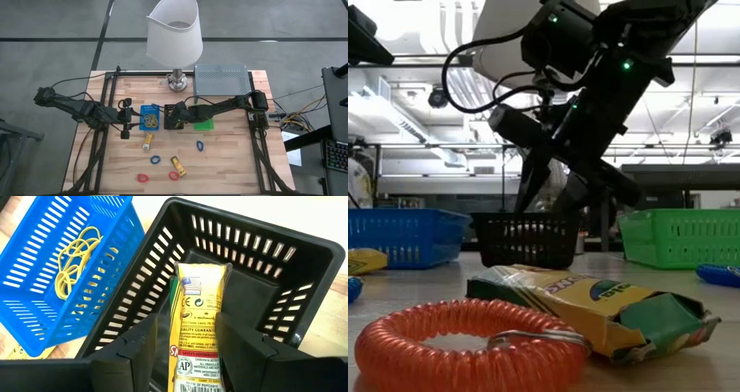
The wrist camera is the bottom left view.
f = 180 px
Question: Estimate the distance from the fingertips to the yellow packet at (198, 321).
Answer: 0.006 metres

